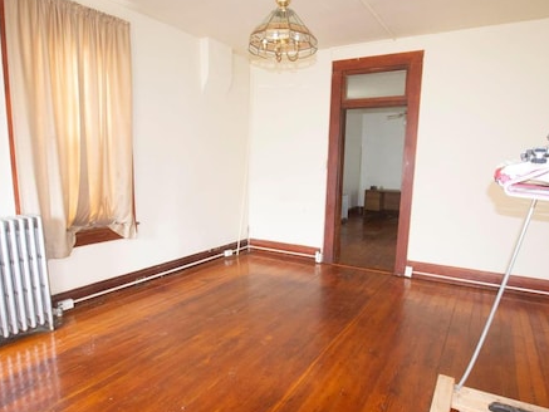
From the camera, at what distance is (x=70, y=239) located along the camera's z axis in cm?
308

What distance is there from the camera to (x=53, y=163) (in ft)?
9.46

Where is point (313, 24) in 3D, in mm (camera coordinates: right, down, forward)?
(421, -1943, 3869)

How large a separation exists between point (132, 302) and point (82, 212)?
3.11ft

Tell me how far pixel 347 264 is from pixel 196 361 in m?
2.90

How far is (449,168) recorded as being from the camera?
4075mm

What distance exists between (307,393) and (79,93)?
2.99 metres

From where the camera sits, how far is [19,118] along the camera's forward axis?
106 inches

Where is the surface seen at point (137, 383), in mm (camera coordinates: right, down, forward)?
(-835, 1089, 2113)

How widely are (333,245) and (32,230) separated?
3.44 meters

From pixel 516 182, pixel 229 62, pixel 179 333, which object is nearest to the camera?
pixel 516 182

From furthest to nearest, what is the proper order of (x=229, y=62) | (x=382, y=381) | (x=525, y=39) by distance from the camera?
(x=229, y=62)
(x=525, y=39)
(x=382, y=381)

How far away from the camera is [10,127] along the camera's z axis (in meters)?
2.69

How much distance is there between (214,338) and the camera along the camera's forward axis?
2.68 meters

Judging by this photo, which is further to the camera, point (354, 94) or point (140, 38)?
point (354, 94)

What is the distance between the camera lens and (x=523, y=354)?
2.53m

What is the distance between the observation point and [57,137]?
2.92 metres

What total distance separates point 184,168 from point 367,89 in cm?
272

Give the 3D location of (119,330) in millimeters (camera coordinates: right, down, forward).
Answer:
(-1228, 999, 2773)

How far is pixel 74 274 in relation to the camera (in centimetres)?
324

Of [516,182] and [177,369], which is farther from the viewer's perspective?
[177,369]

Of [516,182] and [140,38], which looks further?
[140,38]

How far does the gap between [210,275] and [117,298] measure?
3.60 feet
